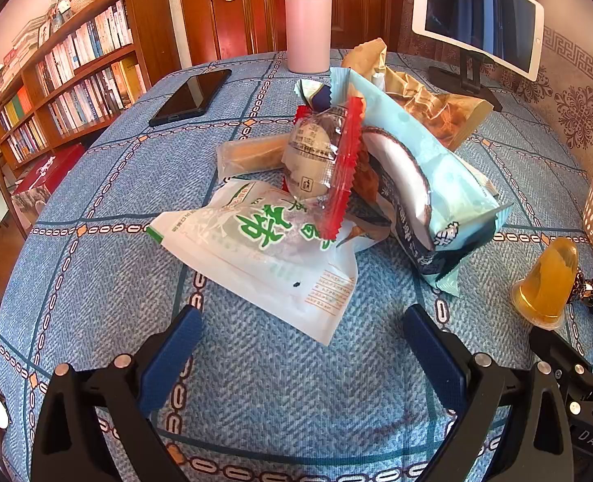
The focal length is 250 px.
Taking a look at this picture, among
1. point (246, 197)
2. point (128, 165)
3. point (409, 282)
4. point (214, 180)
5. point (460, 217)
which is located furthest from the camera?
point (128, 165)

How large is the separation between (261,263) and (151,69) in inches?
35.03

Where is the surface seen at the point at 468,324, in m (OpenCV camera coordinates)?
(0.088, 0.044, 0.102)

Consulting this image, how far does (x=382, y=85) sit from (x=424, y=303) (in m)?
0.124

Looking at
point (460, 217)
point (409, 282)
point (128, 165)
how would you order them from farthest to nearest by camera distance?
point (128, 165) → point (409, 282) → point (460, 217)

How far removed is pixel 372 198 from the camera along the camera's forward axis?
5.14 inches

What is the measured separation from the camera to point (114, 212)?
0.523 feet

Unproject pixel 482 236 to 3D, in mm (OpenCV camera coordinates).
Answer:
(61, -1, 66)

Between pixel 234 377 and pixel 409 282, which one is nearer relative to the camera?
pixel 234 377

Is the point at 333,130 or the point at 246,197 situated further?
the point at 246,197

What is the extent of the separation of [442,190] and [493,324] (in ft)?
0.284

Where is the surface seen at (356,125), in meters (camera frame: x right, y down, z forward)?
(0.023, -0.044, 0.086)

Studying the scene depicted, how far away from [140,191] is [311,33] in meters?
0.294

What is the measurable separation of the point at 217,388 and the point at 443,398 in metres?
0.091

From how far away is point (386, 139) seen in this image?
86 millimetres

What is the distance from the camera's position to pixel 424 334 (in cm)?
8.6

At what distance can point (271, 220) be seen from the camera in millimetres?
111

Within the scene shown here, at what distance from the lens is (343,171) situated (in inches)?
3.74

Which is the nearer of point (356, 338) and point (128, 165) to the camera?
point (356, 338)

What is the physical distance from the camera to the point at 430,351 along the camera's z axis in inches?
3.11

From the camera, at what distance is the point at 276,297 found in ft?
0.351

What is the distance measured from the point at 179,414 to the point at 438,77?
1.697 feet

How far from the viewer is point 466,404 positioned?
5.0 centimetres
